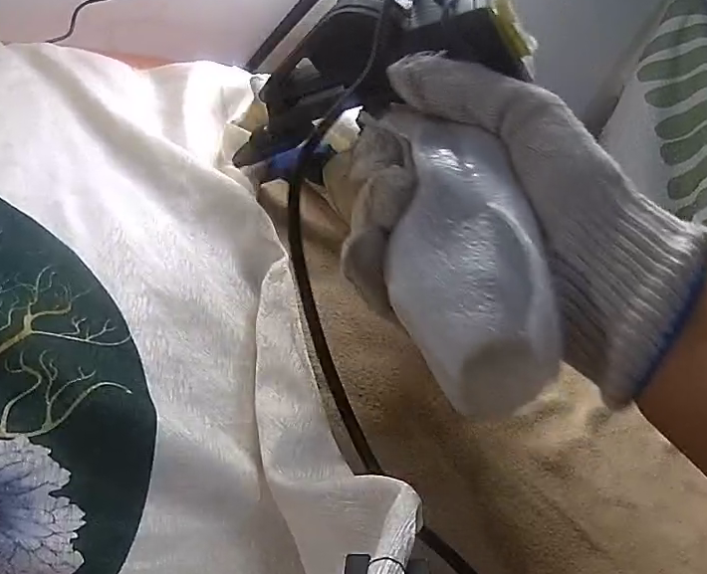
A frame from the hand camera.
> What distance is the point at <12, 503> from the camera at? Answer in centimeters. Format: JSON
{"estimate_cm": 13.2}
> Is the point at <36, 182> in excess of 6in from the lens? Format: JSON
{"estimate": true}
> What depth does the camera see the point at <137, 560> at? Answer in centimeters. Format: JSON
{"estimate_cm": 13.5}
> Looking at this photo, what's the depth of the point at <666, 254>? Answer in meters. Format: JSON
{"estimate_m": 0.169}
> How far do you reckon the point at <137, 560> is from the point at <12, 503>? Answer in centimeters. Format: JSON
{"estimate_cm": 3.7}
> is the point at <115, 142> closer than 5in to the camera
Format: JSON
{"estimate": false}
